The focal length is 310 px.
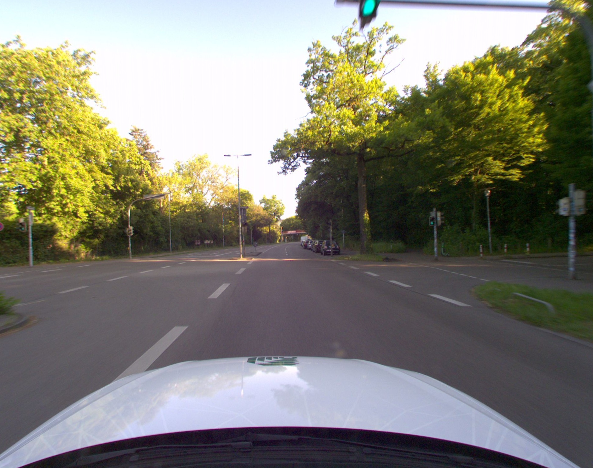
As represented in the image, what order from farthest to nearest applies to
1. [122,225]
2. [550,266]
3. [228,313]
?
1. [122,225]
2. [550,266]
3. [228,313]

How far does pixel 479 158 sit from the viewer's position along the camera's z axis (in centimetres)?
2096

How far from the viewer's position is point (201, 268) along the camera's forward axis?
16894 mm

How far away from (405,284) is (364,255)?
12907mm

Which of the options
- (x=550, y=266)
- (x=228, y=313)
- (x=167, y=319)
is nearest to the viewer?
(x=167, y=319)

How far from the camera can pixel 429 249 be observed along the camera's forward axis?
2704cm

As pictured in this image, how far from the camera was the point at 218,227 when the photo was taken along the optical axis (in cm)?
6515

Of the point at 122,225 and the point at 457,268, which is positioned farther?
the point at 122,225

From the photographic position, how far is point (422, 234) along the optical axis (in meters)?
38.2

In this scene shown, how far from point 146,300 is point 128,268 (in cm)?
1133

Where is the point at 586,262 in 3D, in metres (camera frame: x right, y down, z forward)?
(14.33, 1.40, 16.79)

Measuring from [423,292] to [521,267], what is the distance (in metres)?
8.72

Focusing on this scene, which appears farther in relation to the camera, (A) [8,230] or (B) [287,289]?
(A) [8,230]

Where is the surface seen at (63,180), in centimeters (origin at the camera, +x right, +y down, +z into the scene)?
(-1795, -404, 2208)

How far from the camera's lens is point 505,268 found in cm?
1475

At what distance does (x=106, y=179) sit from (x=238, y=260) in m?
15.5

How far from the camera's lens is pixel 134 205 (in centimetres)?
3289

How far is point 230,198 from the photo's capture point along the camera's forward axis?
66.9m

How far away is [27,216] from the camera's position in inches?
821

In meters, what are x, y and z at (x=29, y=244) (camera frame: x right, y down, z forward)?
(-18.86, 0.76, 19.93)

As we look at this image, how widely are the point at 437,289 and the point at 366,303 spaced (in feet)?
11.0

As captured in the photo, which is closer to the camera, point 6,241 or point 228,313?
point 228,313

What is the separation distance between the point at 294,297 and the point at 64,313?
5424 mm
